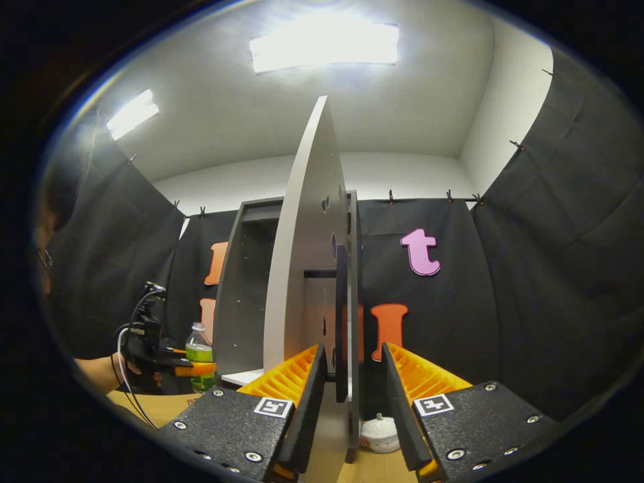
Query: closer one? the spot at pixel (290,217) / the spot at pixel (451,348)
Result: spot at pixel (290,217)
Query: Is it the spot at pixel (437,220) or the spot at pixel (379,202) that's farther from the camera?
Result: spot at pixel (379,202)
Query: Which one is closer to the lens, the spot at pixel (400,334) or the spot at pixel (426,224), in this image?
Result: spot at pixel (400,334)
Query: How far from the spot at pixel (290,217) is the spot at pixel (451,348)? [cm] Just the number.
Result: 93
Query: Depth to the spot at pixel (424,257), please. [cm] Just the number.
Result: 98
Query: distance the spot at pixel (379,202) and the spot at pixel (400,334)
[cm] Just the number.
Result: 87
